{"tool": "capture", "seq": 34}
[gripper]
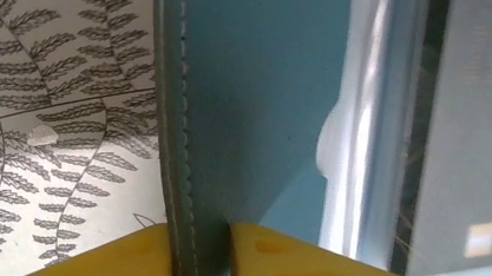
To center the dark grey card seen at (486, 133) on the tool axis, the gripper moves 7.3 centimetres to the right and 0.7 centimetres up.
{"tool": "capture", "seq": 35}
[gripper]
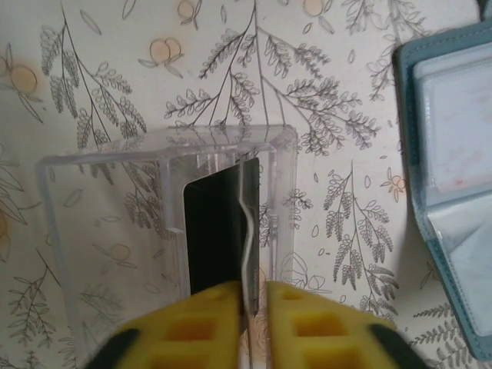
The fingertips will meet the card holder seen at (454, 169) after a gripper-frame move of 9.7 centimetres to the right, 1.6 centimetres up and 6.3 centimetres forward.
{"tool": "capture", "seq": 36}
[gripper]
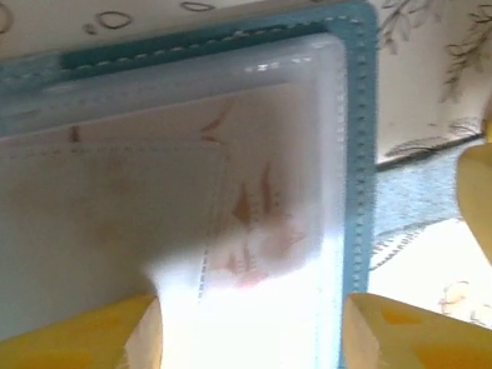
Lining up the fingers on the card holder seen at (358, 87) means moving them 2.2 centimetres to the right and 3.7 centimetres up.
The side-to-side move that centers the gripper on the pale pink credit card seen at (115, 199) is 2.4 centimetres to the left.
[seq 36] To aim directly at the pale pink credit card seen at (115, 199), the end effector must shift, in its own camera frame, up.
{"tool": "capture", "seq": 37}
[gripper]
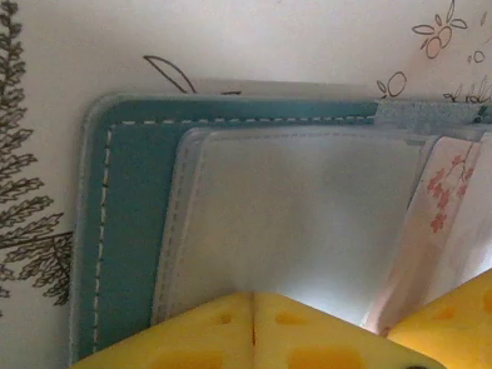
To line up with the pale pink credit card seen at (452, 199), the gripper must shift right.
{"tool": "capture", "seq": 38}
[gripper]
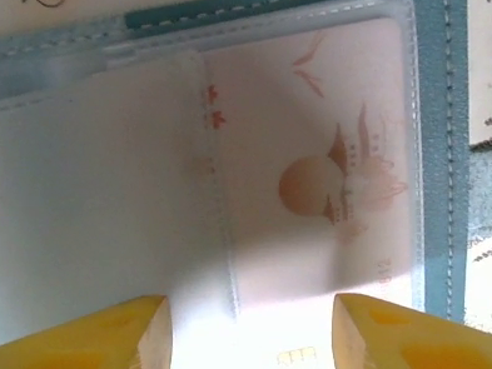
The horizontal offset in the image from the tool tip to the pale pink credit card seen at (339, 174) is 1.7 centimetres to the right.
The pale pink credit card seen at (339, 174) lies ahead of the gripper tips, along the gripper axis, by 1.2 centimetres.
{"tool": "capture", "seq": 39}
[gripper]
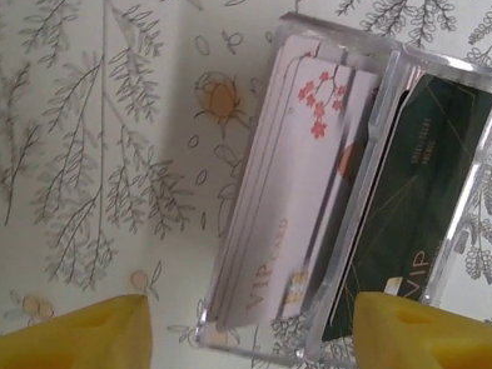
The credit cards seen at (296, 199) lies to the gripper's right.
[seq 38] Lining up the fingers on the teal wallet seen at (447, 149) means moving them 3.9 centimetres to the right and 2.8 centimetres up.
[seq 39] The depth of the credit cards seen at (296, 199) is 14.7 centimetres.
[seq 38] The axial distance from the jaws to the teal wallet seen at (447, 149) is 1.6 centimetres.
